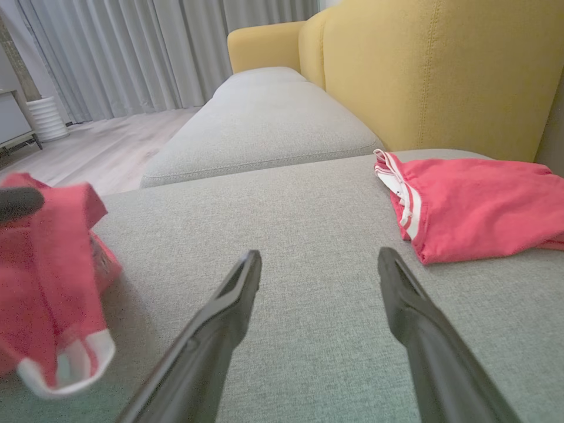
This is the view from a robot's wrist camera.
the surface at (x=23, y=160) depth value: 96.1 in.
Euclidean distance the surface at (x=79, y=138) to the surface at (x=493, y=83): 128.3 in.
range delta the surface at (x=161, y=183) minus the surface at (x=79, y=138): -87.6 in.
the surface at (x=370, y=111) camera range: 30.8 in.
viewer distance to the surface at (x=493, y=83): 19.8 in.
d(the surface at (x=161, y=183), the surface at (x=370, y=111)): 21.7 in.
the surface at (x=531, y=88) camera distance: 19.9 in.
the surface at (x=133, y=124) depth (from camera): 119.9 in.
